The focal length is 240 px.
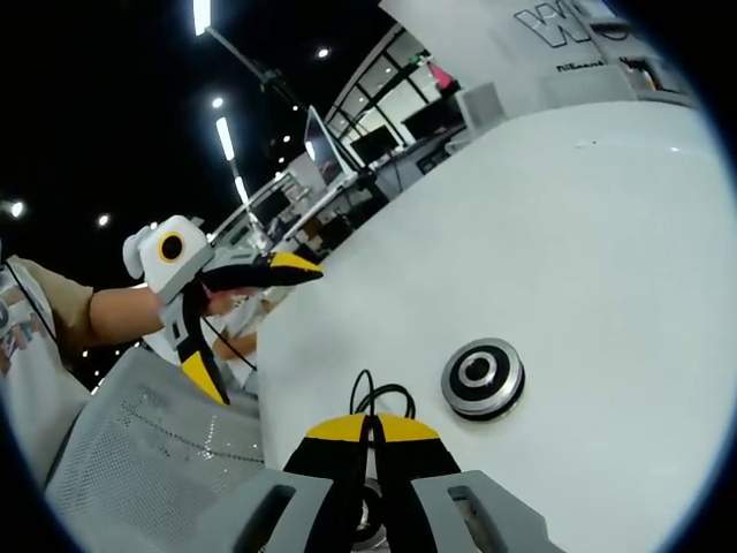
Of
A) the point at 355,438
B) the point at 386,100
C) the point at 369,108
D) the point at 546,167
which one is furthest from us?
the point at 369,108

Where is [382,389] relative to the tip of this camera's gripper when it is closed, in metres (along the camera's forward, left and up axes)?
(0.033, -0.004, -0.003)

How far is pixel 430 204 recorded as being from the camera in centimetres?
40.7

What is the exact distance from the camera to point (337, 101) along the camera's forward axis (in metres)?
3.054

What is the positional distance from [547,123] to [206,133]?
10.207 ft

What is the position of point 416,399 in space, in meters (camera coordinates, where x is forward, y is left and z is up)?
(0.137, -0.027, -0.063)

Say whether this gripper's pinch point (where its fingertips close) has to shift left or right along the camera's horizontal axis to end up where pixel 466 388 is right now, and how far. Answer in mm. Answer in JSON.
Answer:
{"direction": "right", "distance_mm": 41}

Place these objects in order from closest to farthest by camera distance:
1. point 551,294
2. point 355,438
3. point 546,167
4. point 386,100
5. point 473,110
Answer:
point 355,438 < point 551,294 < point 546,167 < point 473,110 < point 386,100

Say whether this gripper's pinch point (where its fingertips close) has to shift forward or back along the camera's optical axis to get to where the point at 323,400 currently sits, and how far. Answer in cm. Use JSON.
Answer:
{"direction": "forward", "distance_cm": 6.2}

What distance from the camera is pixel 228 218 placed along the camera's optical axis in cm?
385.0

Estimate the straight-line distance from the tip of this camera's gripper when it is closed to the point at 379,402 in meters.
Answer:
0.028

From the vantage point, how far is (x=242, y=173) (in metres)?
3.358

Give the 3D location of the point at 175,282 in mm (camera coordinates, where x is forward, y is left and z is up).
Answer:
(180, 188, 12)

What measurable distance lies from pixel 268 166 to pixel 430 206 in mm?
4505

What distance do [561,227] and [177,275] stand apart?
1.150ft

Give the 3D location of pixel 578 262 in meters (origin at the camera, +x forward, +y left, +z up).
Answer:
(0.124, -0.145, 0.023)

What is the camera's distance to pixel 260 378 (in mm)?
294

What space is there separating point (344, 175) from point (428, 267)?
0.453 meters

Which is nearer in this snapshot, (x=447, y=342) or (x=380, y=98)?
(x=447, y=342)

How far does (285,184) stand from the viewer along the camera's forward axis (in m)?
3.978

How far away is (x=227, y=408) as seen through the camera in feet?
0.756

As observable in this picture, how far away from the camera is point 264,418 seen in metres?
0.215

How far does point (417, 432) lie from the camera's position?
0.263 feet

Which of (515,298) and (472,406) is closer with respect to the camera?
(472,406)

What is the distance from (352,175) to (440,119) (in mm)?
2416

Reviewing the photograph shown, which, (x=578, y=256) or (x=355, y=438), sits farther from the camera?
(x=578, y=256)

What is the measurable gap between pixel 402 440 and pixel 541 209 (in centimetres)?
24.3
